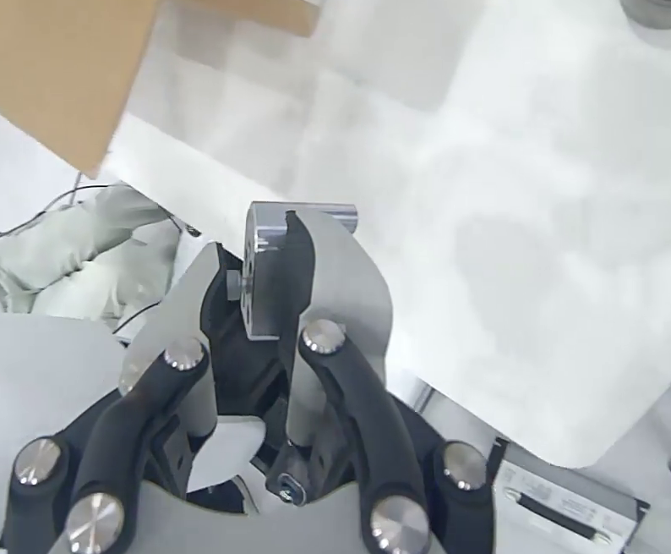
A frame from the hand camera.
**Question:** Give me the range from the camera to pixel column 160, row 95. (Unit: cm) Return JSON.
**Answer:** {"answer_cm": 45.4}

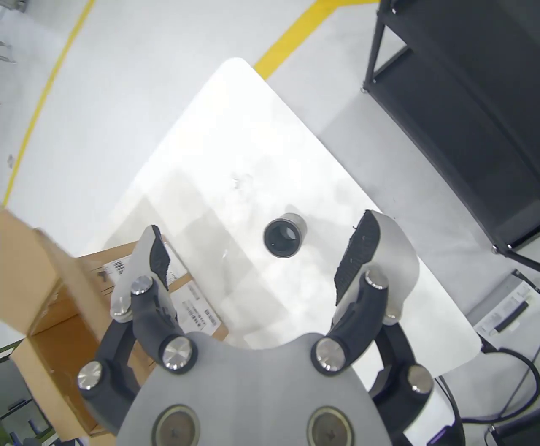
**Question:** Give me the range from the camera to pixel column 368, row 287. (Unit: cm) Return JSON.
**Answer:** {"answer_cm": 7.1}

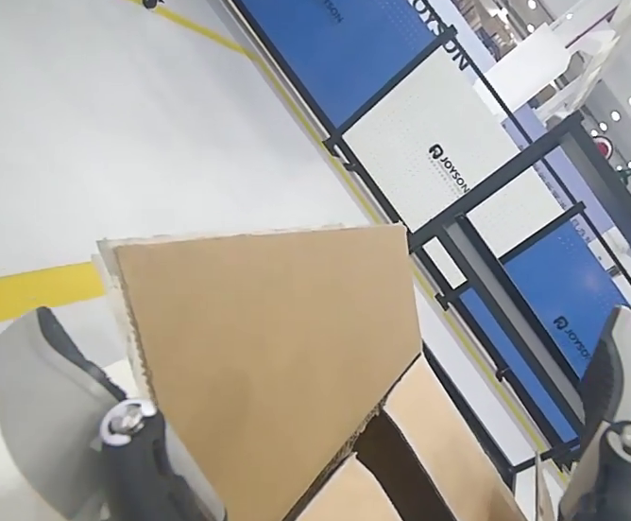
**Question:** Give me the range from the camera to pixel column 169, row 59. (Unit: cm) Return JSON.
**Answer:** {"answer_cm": 234.7}

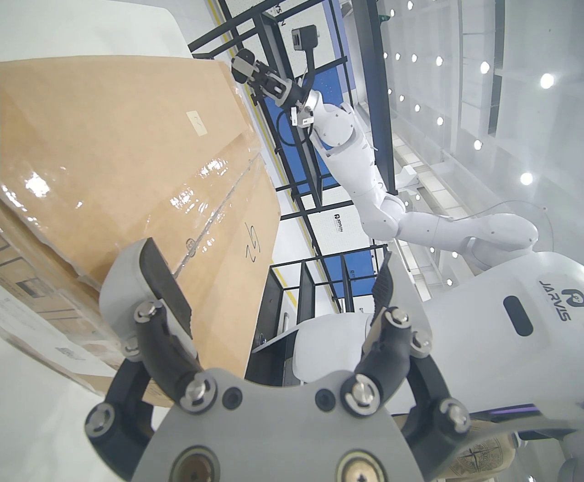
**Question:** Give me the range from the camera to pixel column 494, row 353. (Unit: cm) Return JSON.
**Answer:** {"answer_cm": 31.9}

